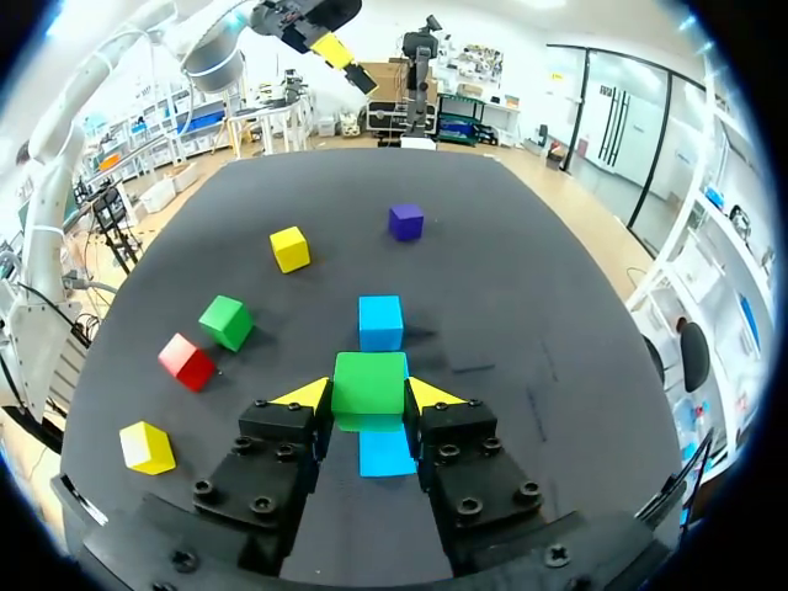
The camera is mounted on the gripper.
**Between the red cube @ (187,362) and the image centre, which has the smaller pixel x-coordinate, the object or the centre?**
the object

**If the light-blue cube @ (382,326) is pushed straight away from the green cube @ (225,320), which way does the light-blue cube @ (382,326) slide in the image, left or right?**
right

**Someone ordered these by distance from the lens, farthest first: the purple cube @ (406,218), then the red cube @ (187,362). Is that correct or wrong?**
correct

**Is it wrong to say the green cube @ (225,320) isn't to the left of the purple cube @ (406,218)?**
yes

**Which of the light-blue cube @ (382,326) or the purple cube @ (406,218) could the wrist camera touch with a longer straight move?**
the purple cube

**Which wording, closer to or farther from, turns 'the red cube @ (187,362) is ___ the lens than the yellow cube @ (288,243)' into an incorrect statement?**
farther from

